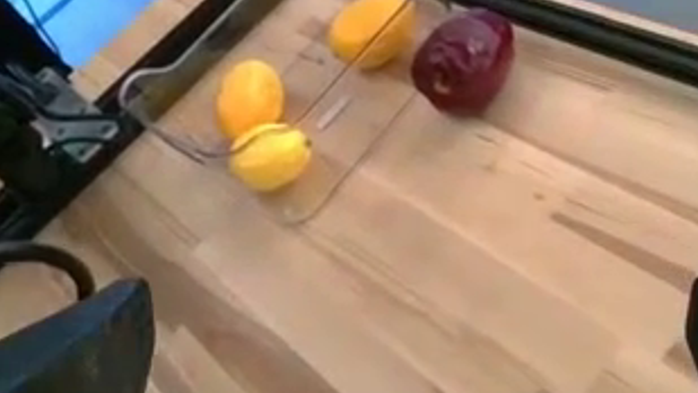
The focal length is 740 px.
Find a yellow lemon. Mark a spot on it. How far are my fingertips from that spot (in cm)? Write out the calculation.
Where the fingertips would meet: at (437, 308), depth ≈ 10.9 cm
Yellow lemon: at (369, 35), depth ≈ 61.2 cm
Ahead = object depth - fingertip depth = 61.2 - 10.9 = 50.3 cm
Right of the fingertips ≈ -0.8 cm
Down from the fingertips ≈ -14.2 cm
Total distance = √(ahead² + right² + down²) = √(50.3² + (-0.8)² + (-14.2)²) = 52.3 cm
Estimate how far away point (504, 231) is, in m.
0.50
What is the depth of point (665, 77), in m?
0.53
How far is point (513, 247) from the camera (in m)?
0.49
